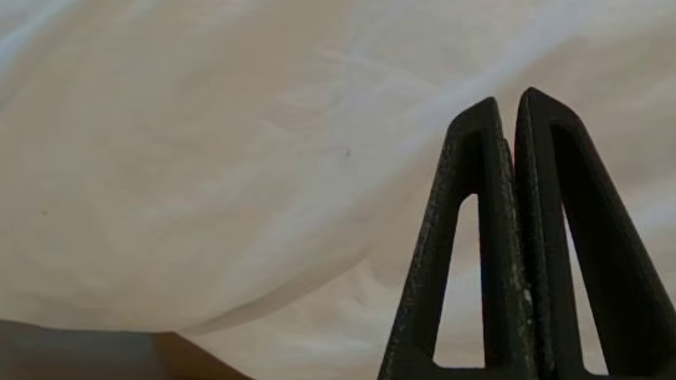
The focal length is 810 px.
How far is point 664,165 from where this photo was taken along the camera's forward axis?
1.371 feet

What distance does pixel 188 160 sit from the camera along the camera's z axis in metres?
0.514

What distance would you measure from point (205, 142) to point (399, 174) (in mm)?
126

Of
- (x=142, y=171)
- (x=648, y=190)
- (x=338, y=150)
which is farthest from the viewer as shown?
(x=142, y=171)

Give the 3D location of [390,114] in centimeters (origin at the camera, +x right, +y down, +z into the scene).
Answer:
(3.2, -4.4, 46.2)

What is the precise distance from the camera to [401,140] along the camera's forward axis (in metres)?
0.459

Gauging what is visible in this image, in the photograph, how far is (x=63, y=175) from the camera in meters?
0.539

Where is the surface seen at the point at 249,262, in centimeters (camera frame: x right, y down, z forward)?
(-5.4, 4.5, 52.6)

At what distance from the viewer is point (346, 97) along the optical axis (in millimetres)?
476

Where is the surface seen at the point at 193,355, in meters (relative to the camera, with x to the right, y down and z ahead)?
(-0.152, 0.178, 0.904)

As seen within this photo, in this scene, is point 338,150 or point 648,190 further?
point 338,150

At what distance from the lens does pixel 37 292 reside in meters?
0.604

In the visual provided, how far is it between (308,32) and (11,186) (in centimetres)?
22.8

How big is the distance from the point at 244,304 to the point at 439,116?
0.195m

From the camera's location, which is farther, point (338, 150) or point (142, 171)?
point (142, 171)

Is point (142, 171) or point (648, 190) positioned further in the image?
point (142, 171)

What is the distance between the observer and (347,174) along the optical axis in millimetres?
480

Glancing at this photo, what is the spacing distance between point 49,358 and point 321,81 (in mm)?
648

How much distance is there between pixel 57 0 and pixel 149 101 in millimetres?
84

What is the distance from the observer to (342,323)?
52.8cm

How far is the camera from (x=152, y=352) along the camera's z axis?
0.956 meters

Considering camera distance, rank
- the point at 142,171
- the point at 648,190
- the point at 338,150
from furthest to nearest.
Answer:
the point at 142,171
the point at 338,150
the point at 648,190
